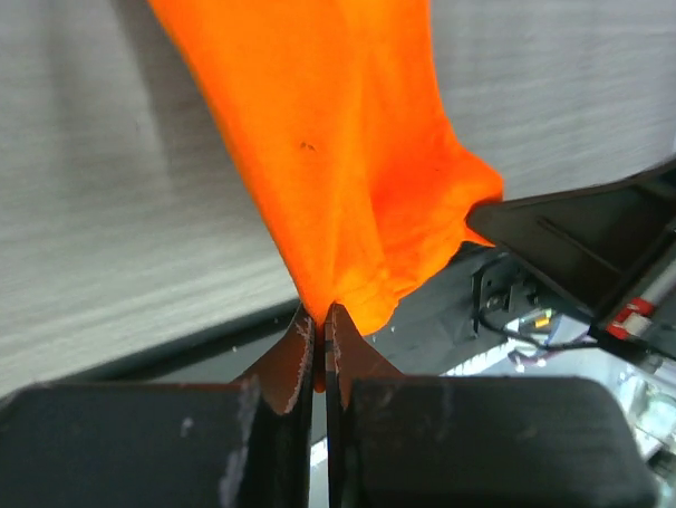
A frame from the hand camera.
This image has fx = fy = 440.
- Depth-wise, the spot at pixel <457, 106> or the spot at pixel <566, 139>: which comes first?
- the spot at pixel <457, 106>
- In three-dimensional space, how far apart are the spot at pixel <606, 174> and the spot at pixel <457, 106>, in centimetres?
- around 23.9 centimeters
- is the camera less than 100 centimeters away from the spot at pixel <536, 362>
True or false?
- true
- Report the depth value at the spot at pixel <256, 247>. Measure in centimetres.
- around 25.9 centimeters
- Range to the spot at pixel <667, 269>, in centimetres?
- around 18.3 centimeters
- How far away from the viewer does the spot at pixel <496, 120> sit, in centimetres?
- around 34.0 centimeters
